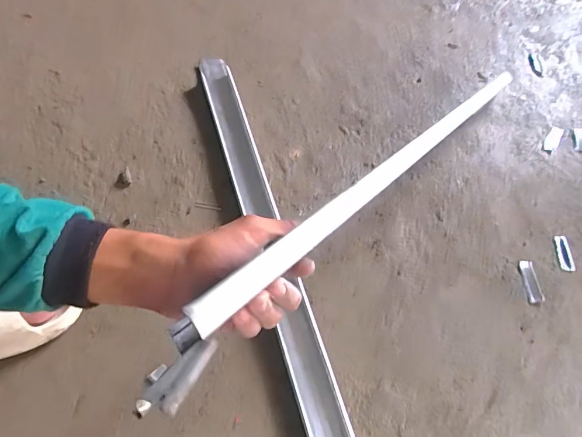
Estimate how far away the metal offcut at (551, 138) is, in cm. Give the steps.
Opposite edges: (557, 127), (547, 152)
True size ≈ 4.4 cm
Apparent size = √((557 − 547)² + (152 − 127)²) = 27 px
Focal length ≈ 390 px
Depth = focal length × true size ÷ apparent size = 390 × 4.4 ÷ 27 = 63.6 cm
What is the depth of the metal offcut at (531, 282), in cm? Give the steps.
Opposite edges: (524, 260), (537, 304)
True size ≈ 6.3 cm
Apparent size = √((537 − 524)² + (304 − 260)²) = 46 px
Depth = focal length × true size ÷ apparent size = 390 × 6.3 ÷ 46 = 53.4 cm
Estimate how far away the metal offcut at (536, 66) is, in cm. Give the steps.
Opposite edges: (531, 53), (541, 77)
True size ≈ 4.8 cm
Apparent size = √((541 − 531)² + (77 − 53)²) = 26 px
Depth = focal length × true size ÷ apparent size = 390 × 4.8 ÷ 26 = 72.0 cm
